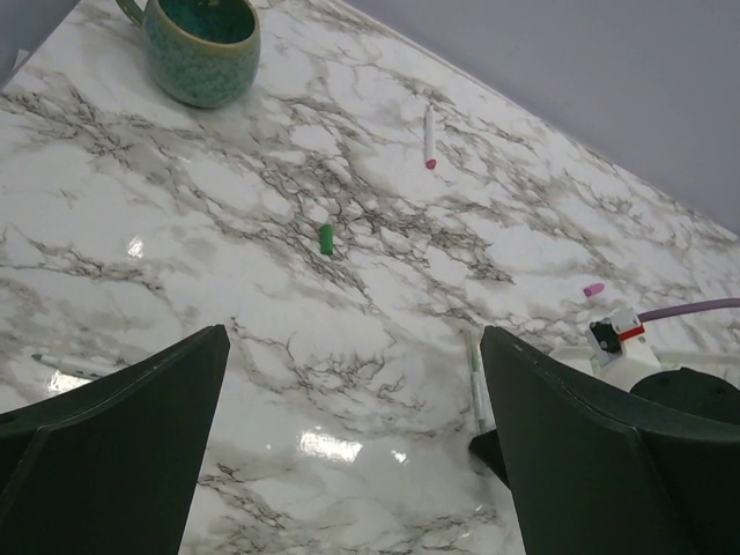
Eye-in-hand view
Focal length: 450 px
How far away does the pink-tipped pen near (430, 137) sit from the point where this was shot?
594 millimeters
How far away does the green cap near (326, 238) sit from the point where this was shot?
461 millimeters
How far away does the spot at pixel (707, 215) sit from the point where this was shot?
851 millimeters
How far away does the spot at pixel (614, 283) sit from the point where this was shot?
644 millimeters
